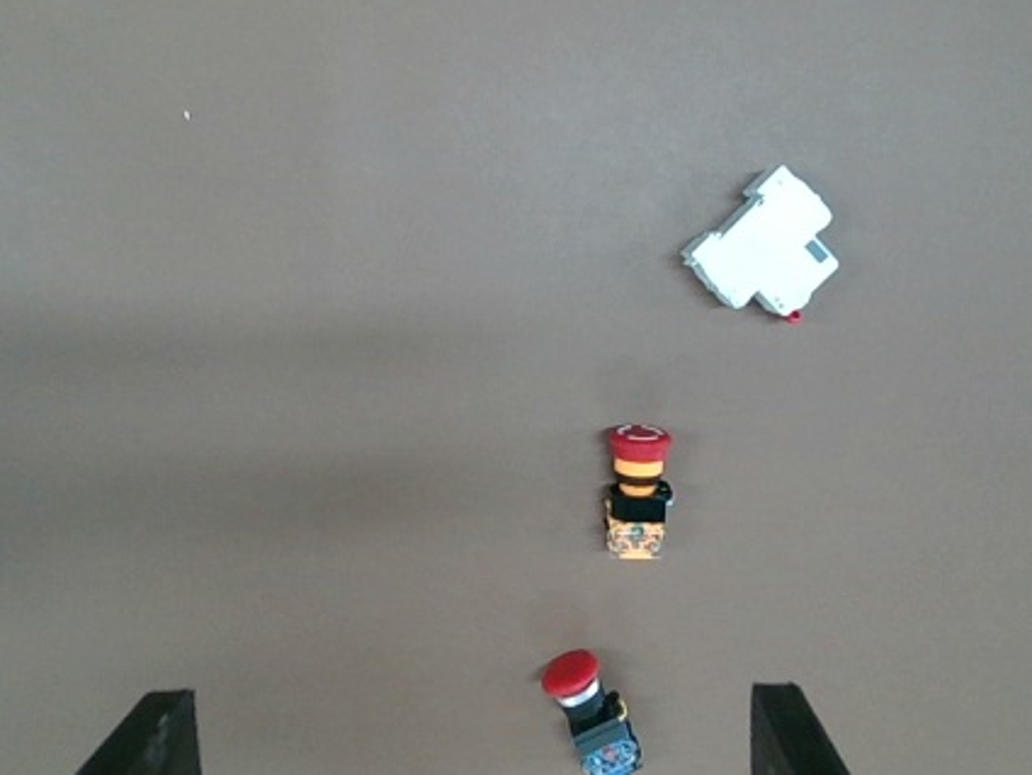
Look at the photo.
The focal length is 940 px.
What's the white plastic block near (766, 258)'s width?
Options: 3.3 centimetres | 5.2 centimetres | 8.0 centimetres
8.0 centimetres
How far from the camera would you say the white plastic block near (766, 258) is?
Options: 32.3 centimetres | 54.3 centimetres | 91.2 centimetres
54.3 centimetres
